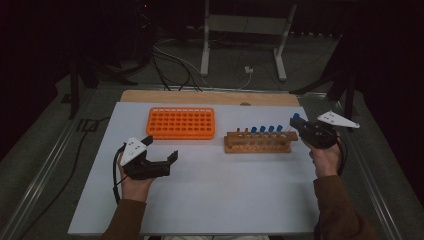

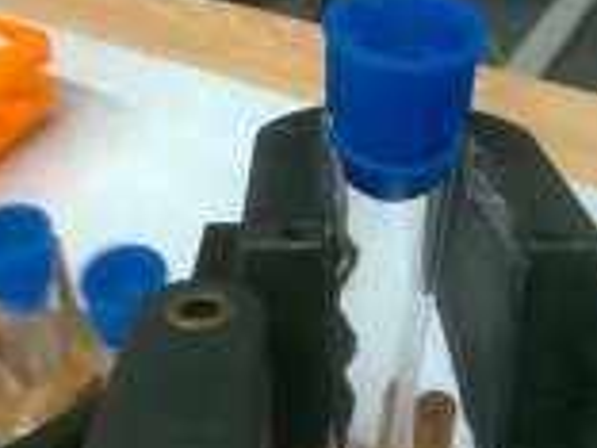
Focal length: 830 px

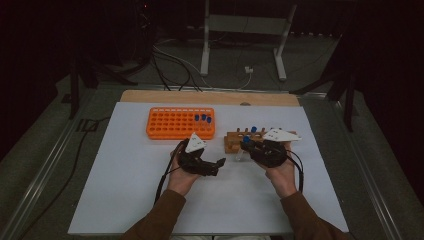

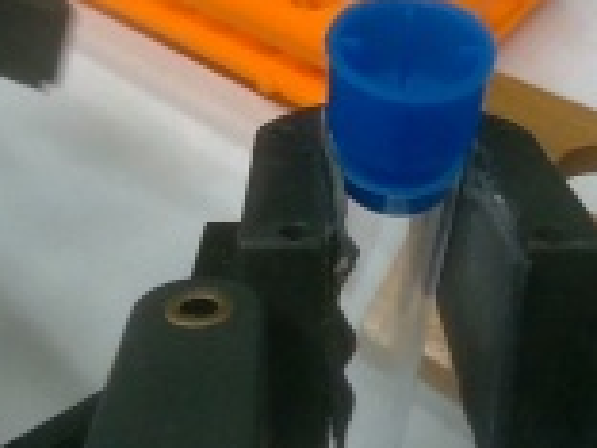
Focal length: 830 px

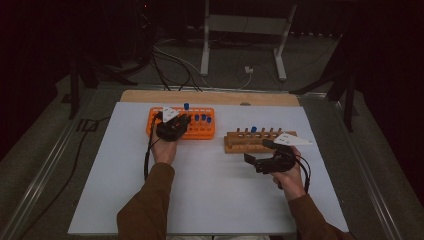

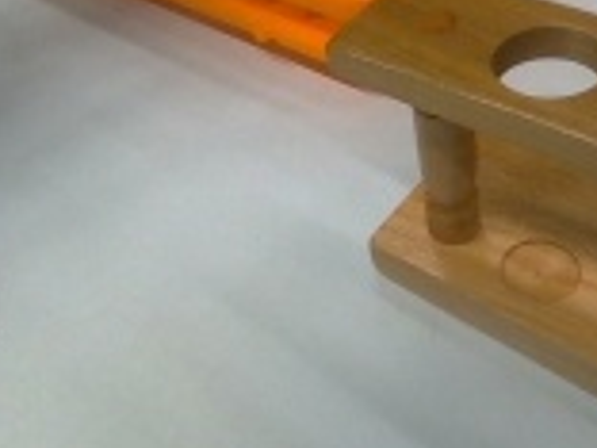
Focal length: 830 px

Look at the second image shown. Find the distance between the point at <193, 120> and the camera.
403 millimeters from the camera.
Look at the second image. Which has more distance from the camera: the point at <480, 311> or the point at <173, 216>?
The point at <173, 216>, it's more distant.
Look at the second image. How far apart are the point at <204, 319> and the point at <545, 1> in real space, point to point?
Straight line: 1787 millimeters.
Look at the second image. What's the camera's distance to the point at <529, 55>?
Somewhere near 1496 millimeters.
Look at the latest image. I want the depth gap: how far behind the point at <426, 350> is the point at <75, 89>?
My estimate is 109 millimeters.
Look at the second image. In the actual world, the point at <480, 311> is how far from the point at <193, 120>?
Around 332 millimeters, point to point.
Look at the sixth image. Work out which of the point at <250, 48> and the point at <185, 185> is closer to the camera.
The point at <185, 185> is the nearer one.
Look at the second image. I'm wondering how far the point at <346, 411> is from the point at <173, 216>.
They're about 266 millimeters apart.
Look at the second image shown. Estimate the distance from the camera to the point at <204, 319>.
The camera is 70 millimeters from the point at <204, 319>.
